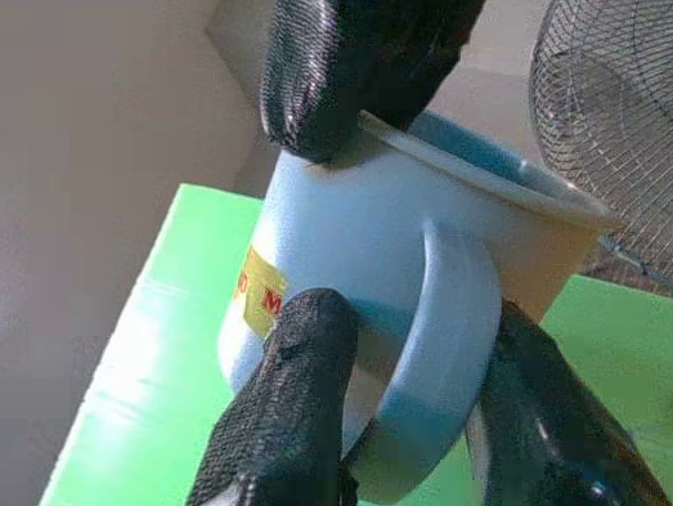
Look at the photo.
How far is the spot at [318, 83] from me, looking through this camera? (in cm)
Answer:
8.5 centimeters
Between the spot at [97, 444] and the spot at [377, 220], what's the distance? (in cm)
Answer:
33.4 centimeters
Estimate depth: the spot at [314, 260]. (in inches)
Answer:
4.4 inches
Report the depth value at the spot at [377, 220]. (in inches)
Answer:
3.9 inches
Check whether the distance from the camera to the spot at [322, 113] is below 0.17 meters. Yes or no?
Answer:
yes
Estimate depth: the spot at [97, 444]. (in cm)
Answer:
35.5 centimeters
